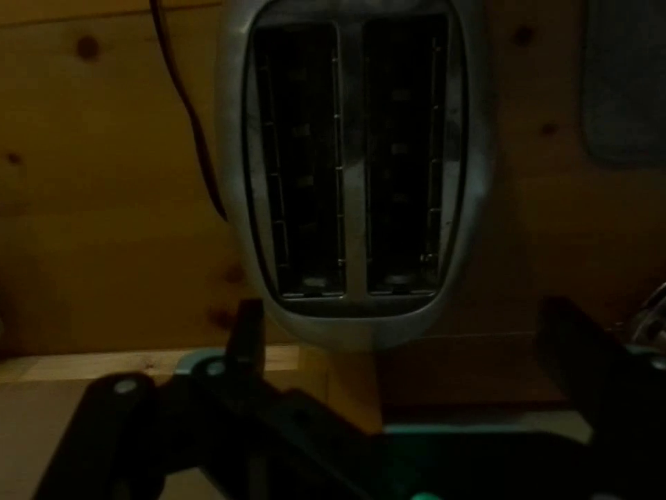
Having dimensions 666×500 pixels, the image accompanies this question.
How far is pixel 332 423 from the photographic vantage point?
0.090 metres

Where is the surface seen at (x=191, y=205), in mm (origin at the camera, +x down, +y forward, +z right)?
(-39, 450, -127)

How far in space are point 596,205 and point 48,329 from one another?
1.739ft

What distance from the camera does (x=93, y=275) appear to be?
18.84 inches

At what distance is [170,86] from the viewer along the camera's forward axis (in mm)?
413

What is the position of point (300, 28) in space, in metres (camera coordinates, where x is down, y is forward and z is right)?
(-0.106, 0.243, -0.016)

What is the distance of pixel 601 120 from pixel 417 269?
0.238 metres

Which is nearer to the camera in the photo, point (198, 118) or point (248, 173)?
point (248, 173)

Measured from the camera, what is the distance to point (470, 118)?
0.803 feet

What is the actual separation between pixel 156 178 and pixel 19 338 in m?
0.238

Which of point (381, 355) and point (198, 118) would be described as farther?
point (381, 355)

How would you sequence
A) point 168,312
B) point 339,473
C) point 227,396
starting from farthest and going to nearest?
point 168,312 > point 227,396 > point 339,473

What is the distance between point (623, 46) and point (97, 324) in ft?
1.703

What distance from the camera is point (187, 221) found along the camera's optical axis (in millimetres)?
456

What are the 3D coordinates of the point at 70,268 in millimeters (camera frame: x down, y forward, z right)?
(18, 477, -252)

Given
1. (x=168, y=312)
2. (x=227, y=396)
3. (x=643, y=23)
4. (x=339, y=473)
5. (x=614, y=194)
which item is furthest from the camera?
(x=168, y=312)

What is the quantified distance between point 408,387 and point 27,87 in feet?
1.445

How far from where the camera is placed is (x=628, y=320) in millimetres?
482

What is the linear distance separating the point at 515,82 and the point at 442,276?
0.699ft

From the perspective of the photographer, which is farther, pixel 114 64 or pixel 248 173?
pixel 114 64

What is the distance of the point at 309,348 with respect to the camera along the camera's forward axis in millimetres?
473

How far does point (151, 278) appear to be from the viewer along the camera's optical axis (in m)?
0.478

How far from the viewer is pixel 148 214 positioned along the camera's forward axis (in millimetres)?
454
